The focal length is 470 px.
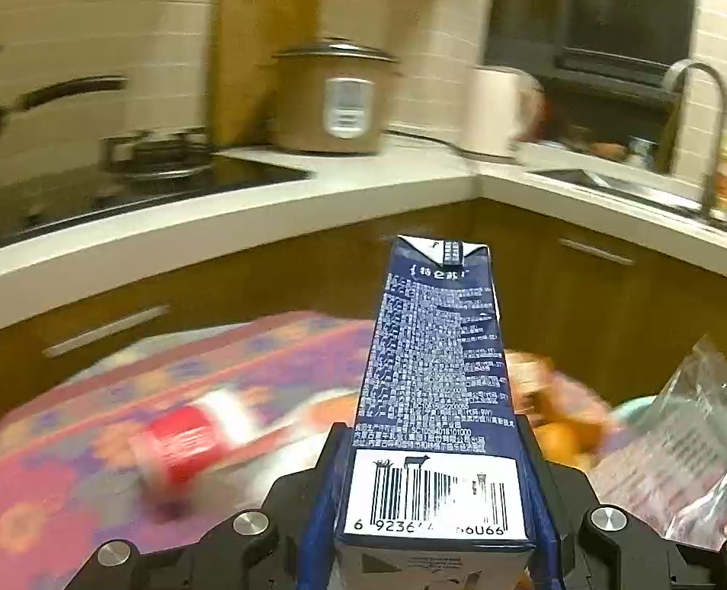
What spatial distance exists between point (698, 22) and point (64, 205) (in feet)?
4.95

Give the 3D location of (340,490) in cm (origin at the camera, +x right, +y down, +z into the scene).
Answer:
(-0.6, 4.1, 9.2)

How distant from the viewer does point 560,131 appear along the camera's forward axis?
1350 mm

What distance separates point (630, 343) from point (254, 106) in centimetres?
98.2

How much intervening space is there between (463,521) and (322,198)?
571 millimetres

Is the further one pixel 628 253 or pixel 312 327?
pixel 628 253

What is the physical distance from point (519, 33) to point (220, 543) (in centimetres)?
171.0

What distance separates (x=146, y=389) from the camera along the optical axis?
0.39 metres

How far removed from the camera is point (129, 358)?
1.416ft

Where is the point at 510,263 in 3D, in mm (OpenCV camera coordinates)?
(300, -68, 931)

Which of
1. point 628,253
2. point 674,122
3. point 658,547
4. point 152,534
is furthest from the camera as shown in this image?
point 674,122

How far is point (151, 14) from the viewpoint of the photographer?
82.3cm

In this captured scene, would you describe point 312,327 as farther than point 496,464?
Yes

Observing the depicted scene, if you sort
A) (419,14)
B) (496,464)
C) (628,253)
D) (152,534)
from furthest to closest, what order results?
(419,14) > (628,253) > (152,534) > (496,464)

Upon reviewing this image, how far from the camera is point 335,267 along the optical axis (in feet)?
2.29

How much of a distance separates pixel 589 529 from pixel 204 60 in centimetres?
115.9

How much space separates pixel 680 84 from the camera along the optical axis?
3.326ft

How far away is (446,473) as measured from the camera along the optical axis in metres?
0.09

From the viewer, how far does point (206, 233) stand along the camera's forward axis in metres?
0.50

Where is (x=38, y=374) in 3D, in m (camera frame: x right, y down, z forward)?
(-0.336, 0.074, 0.390)

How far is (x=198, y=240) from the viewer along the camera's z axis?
0.50 m

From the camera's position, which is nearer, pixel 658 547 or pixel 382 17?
pixel 658 547

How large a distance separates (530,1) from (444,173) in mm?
1022
